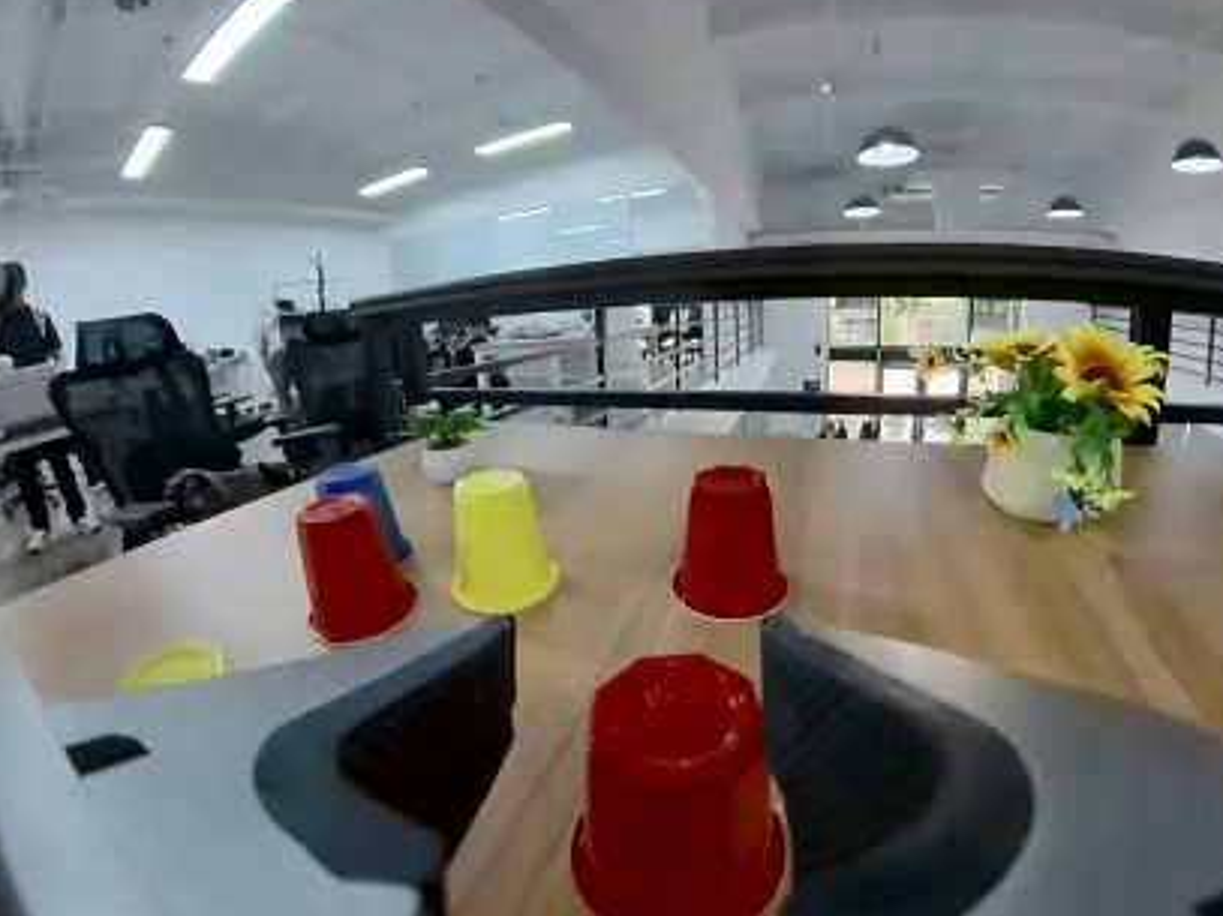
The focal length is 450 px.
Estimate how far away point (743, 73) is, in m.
4.060
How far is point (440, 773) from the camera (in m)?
0.063
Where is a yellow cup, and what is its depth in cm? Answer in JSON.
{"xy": [500, 545], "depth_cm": 27.1}
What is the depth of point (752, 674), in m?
0.208
